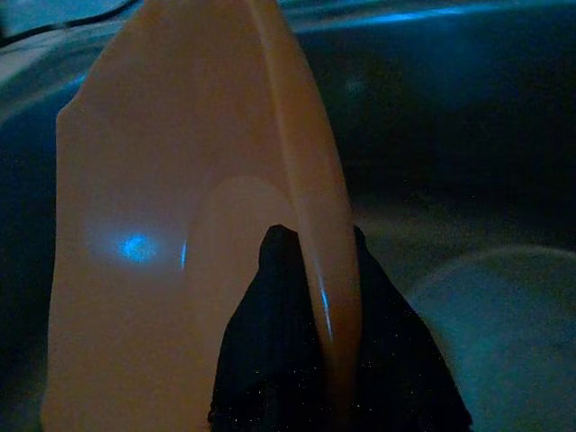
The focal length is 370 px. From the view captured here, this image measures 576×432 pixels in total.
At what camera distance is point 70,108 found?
187 millimetres

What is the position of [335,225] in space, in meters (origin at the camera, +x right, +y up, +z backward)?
(0.008, -0.003, -0.064)

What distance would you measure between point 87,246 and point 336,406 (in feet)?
0.59

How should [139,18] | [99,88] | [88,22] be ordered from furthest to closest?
[88,22], [99,88], [139,18]

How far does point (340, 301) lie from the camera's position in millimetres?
62

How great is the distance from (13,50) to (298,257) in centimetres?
46.0

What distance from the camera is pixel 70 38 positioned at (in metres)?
0.36

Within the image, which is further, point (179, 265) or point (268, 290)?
point (179, 265)

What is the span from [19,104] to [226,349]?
31.8cm

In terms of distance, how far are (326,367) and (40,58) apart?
395mm

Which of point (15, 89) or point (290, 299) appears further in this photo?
point (15, 89)

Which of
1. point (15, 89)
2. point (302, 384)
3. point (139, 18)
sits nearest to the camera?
point (302, 384)

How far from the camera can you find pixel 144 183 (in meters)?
0.19

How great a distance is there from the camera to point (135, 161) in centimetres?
18.4

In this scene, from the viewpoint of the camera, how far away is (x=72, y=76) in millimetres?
300

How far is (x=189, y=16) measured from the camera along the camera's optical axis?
0.12 metres

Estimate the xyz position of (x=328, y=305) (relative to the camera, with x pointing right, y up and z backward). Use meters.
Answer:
(0.007, -0.016, -0.062)

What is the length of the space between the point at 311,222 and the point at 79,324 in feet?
0.59

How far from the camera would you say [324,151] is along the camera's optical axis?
69 millimetres

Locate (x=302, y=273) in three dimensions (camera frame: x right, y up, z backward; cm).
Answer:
(0.3, -1.2, -6.8)

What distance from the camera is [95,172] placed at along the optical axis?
0.19 m

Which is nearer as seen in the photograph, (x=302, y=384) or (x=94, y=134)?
(x=302, y=384)

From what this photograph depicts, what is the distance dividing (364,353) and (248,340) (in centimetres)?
2.0
